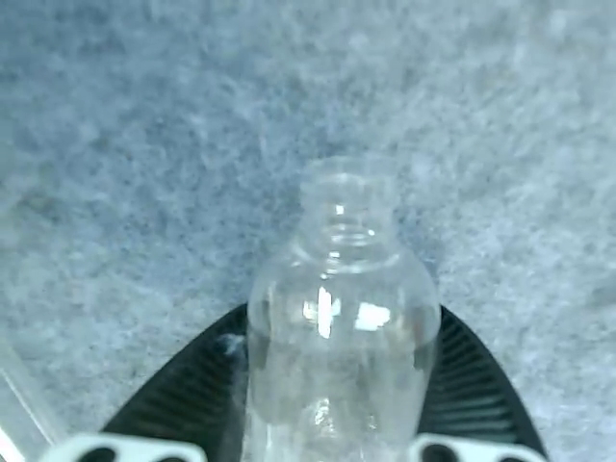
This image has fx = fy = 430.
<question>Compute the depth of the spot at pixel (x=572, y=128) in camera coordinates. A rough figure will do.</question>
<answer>Depth: 10 centimeters.</answer>
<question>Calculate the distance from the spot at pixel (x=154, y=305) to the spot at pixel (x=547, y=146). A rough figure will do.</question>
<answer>They're about 11 centimeters apart.</answer>
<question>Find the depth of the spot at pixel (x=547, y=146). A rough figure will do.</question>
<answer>10 centimeters.</answer>
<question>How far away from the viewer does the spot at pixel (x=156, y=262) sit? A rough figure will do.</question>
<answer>It's 12 centimeters away.</answer>
